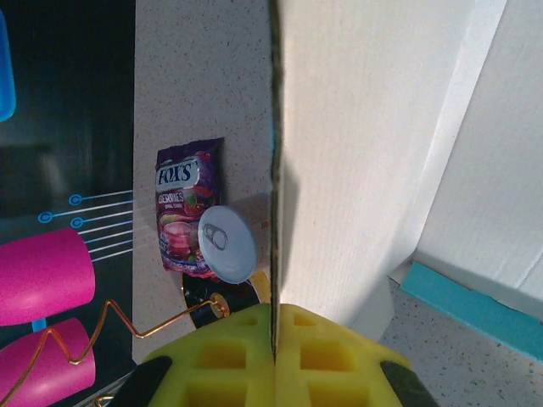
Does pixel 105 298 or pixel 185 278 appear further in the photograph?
pixel 105 298

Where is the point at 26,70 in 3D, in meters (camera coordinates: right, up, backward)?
(-0.283, 0.153, -0.378)

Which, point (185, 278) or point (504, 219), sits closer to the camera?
point (504, 219)

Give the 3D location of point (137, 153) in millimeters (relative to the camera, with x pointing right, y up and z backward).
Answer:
(-204, 76, -499)

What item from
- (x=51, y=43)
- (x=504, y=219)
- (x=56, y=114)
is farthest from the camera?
(x=56, y=114)

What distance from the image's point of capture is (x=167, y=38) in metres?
0.400

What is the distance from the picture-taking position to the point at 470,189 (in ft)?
0.712

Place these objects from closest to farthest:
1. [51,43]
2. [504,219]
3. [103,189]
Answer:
1. [504,219]
2. [51,43]
3. [103,189]

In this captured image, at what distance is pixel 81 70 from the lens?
418 mm

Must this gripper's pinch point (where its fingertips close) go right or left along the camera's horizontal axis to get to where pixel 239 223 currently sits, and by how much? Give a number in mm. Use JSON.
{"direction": "left", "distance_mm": 29}

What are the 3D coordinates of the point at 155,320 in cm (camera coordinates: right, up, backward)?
(-20.1, -20.5, -57.1)

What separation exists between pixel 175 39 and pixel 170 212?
8.18 inches

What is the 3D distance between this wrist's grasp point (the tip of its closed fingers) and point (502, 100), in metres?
0.190

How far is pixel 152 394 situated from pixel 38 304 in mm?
318

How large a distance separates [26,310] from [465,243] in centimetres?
36.7

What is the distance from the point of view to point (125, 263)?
22.55 inches

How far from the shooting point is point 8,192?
40.7 cm

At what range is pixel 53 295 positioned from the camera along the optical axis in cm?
30.5

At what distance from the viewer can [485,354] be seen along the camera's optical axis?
238 mm

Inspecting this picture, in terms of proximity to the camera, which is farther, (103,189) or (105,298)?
(105,298)

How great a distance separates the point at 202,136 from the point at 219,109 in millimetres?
43

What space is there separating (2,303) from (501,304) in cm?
39.1

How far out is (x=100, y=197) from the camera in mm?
497

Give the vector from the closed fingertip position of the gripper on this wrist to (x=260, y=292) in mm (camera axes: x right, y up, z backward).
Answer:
(-14, -62, -263)

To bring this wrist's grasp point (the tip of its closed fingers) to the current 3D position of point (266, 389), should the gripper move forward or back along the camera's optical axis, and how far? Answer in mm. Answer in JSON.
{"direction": "back", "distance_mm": 38}

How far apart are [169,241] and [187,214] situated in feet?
0.172

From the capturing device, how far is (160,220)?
0.414 meters
